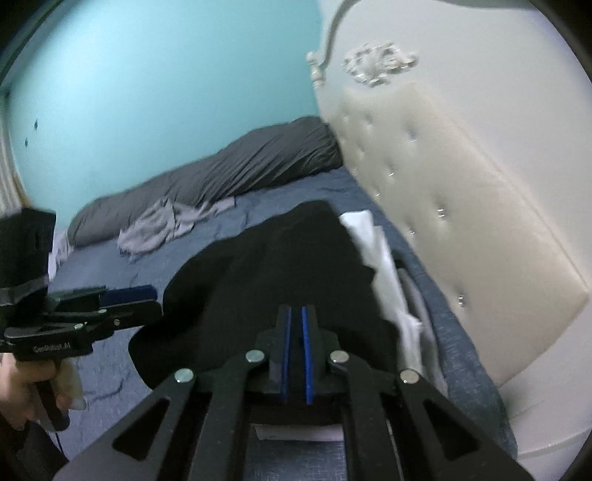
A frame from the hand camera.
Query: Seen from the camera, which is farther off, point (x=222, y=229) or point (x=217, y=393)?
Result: point (x=222, y=229)
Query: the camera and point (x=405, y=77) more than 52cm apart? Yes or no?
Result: no
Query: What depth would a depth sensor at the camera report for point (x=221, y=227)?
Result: 77cm
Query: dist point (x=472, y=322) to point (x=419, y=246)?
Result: 18cm
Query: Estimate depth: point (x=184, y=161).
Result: 107cm
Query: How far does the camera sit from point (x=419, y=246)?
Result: 39cm
